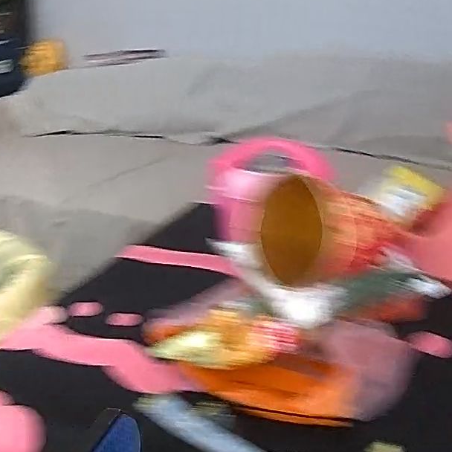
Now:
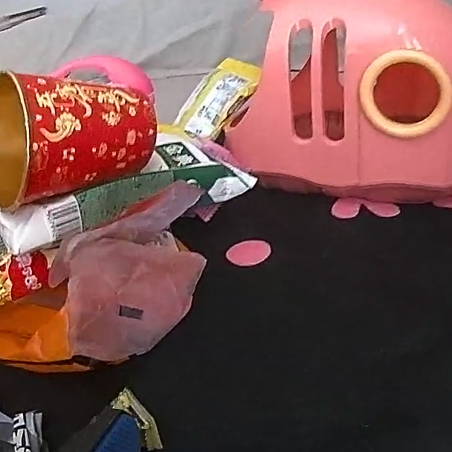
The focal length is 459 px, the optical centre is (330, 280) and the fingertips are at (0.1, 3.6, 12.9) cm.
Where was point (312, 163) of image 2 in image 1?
out of view
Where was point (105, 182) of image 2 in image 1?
[357, 277]
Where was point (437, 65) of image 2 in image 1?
out of view
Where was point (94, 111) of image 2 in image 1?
[361, 221]
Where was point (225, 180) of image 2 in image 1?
[424, 284]
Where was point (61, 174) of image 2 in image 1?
[335, 268]
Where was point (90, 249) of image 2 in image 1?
[341, 330]
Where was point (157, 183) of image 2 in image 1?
[392, 284]
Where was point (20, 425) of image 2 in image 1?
out of view
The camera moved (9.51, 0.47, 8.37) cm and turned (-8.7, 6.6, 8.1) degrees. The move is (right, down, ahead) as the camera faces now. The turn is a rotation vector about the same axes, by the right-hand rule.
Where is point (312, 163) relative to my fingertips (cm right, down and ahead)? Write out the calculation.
Same point in image 1: out of view, so can't triangulate
Depth by eye ~ 31.2 cm
Right of the camera ~ -1.3 cm
Down from the camera ~ -8.1 cm
From the fingertips = (right, down, depth) - fingertips = (-1.3, -8.1, 31.2) - (0.1, 3.6, 12.9) = (-1.4, -11.7, 18.3) cm
Between the fingers? no
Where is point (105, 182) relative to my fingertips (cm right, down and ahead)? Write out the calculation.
Same point in image 1: (357, 277)
Lens distortion: too large to triangulate
Depth by eye ~ 21.2 cm
Right of the camera ~ -11.6 cm
Down from the camera ~ -5.0 cm
From the fingertips = (right, down, depth) - fingertips = (-11.6, -5.0, 21.2) - (0.1, 3.6, 12.9) = (-11.7, -8.6, 8.3) cm
Between the fingers? no
